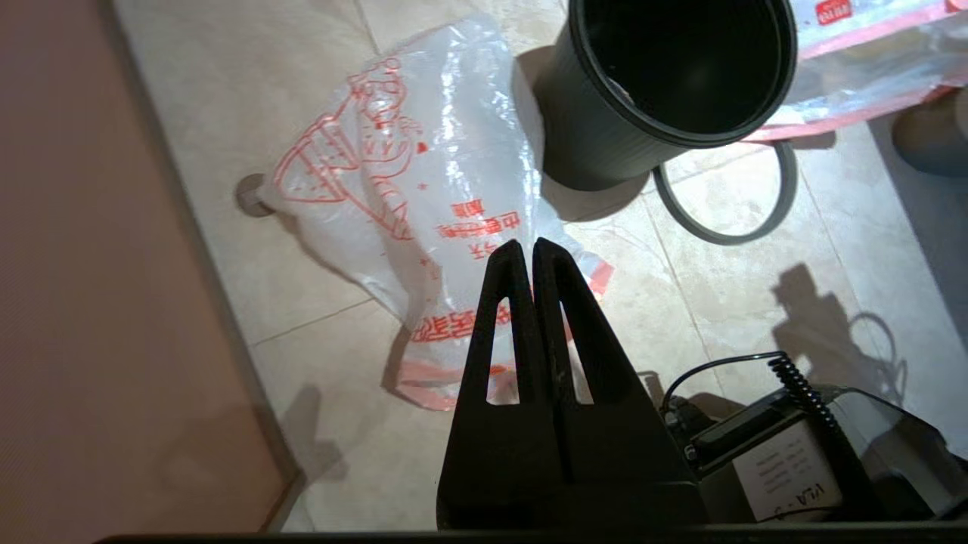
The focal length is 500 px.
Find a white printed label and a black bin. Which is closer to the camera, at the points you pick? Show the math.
White printed label: at (784, 473), depth ≈ 48.8 cm
Black bin: at (663, 80), depth ≈ 70.9 cm
Comparison: 48.8 < 70.9
Answer: white printed label
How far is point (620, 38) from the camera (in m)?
0.706
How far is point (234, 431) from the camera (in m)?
0.479
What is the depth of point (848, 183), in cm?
86.2
